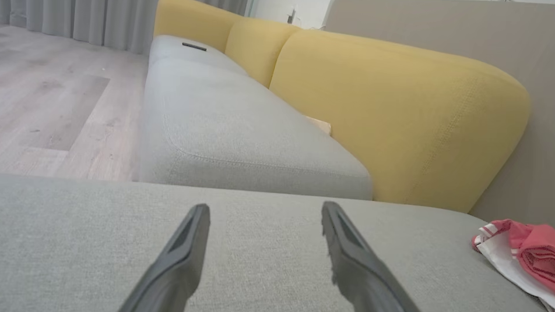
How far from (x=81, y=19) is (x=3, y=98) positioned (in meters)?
2.133

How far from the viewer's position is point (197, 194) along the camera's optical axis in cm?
35.0

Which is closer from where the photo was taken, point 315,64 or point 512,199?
point 512,199

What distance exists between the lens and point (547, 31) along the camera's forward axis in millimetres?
793

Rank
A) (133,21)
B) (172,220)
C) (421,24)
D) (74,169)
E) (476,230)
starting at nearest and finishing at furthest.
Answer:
1. (172,220)
2. (476,230)
3. (74,169)
4. (421,24)
5. (133,21)

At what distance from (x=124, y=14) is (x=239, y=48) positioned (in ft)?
5.520

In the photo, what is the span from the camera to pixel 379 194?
2.655 ft

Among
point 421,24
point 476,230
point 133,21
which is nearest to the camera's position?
point 476,230

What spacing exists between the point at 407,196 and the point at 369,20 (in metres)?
1.052

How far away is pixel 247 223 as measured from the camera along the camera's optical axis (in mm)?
319

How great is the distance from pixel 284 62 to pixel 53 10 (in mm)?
2736

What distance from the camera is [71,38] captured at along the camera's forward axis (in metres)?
2.923

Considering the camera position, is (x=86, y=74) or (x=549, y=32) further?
(x=86, y=74)

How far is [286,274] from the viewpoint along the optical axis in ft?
0.839

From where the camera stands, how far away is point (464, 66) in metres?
0.714

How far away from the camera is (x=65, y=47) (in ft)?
8.149

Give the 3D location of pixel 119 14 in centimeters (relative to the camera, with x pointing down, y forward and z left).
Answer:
(-147.6, 301.7, 164.7)

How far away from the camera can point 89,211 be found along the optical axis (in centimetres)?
26.0

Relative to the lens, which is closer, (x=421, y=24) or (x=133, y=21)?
(x=421, y=24)

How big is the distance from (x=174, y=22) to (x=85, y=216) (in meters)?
2.676

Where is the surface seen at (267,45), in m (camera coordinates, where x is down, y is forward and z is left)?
(-0.637, 1.729, 0.059)

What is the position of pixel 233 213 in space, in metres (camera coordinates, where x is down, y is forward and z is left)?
(0.069, 0.330, 0.052)

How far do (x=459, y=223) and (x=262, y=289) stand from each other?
48.2 centimetres
